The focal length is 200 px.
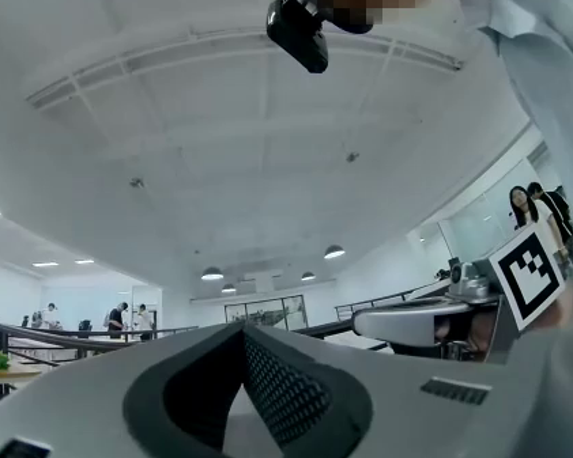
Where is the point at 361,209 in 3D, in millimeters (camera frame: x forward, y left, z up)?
(5657, -2071, 512)

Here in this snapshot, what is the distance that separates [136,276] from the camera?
141.69 inches

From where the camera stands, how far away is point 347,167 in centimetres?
414.9

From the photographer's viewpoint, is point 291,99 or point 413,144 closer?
point 291,99

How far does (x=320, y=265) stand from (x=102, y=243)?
6876 millimetres

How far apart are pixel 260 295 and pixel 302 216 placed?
10.621 ft

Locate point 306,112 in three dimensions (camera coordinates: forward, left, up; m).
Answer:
(2.769, -0.340, 1.691)

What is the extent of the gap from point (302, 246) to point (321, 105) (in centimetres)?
500.8

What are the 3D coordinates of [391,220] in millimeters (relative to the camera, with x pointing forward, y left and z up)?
(4868, -2539, 182)

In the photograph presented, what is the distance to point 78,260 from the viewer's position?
410.9 centimetres

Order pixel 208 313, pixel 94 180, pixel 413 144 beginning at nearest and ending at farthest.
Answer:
pixel 94 180 < pixel 413 144 < pixel 208 313

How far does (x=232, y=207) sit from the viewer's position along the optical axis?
4537 mm

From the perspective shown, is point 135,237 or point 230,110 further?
point 135,237

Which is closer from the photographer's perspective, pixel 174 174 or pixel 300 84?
pixel 300 84

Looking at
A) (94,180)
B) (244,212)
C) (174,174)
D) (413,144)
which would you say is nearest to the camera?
(94,180)

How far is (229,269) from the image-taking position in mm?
6723

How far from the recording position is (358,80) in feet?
7.95

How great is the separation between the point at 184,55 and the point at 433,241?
634.9 centimetres

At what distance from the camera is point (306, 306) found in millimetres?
6890

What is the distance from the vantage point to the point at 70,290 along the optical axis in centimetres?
395.1

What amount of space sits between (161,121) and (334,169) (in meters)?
3.25

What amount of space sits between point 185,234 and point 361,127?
15.627 feet

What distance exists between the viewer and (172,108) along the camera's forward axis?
2120mm
